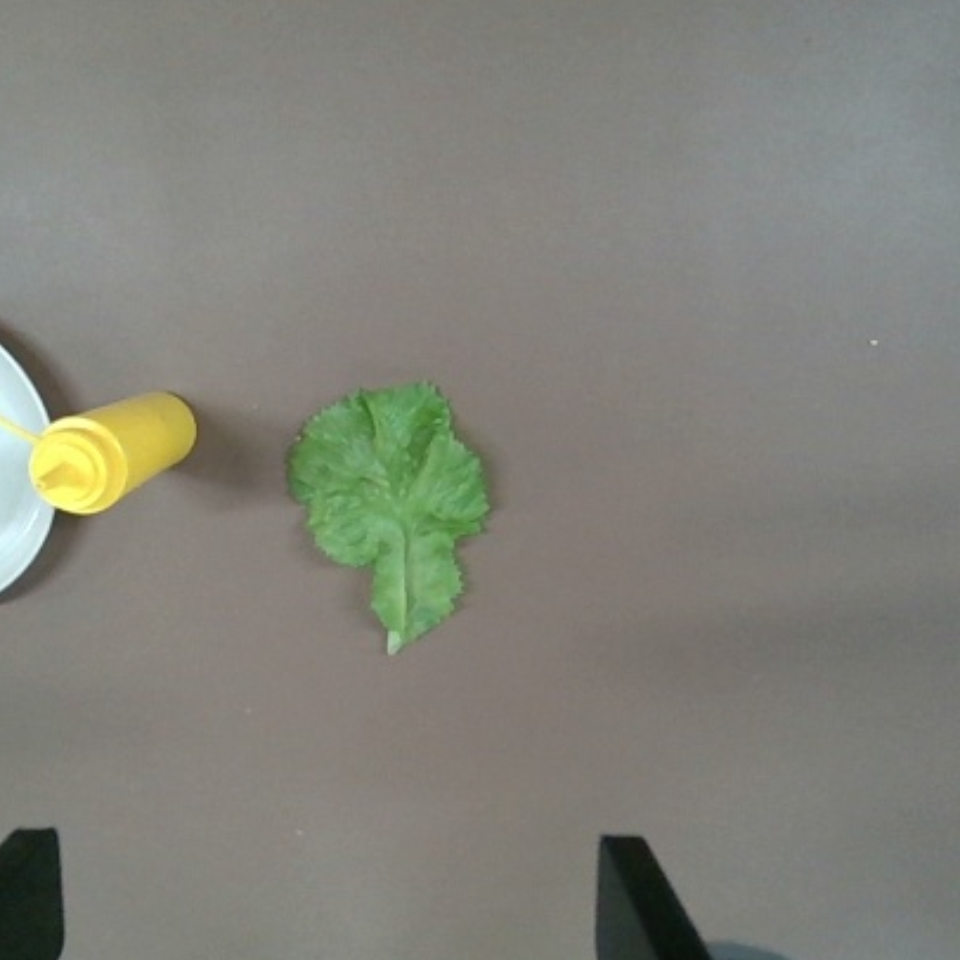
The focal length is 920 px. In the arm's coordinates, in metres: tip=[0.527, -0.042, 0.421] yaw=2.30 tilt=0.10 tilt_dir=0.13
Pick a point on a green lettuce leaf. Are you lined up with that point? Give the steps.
Green lettuce leaf: pixel (388, 485)
Where the gripper would land: (410, 491)
Gap right in the picture ~ -0.013 m
Gap up in the picture ~ 0.004 m
Picture right, in the arm's axes = (cos(yaw), sin(yaw)) = (cos(2.30), sin(2.30)) = (-0.666, 0.746)
Picture up, in the arm's axes = (-sin(yaw), cos(yaw)) = (-0.746, -0.666)
Move = gap right * picture right + gap up * picture up = -0.013 * (-0.666, 0.746) + 0.004 * (-0.746, -0.666) = (0.006, -0.012) m
New position = tip + move = (0.527, -0.042) + (0.006, -0.012) = (0.533, -0.054) m
Distance to move = sqrt(0.006**2 + (-0.012)**2) = 0.013 m
Lined up (within 0.02 m)? 0.013 < 0.02, so yes
